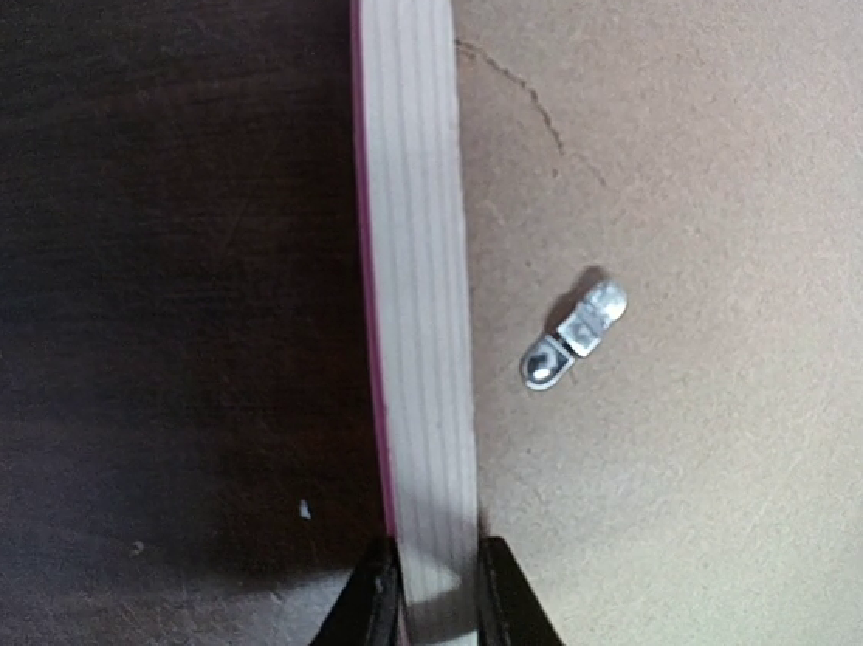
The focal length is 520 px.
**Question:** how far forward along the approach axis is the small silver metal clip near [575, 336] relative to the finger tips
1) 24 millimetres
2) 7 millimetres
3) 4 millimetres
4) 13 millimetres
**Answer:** 1) 24 millimetres

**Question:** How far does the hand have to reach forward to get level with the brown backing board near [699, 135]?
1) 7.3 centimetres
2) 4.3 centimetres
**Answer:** 2) 4.3 centimetres

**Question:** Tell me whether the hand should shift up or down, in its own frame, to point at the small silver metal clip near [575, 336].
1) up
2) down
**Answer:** 1) up

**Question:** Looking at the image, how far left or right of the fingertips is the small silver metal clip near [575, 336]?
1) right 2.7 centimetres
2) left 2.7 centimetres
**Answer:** 1) right 2.7 centimetres

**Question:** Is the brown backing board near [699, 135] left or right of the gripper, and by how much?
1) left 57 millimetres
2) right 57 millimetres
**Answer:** 2) right 57 millimetres

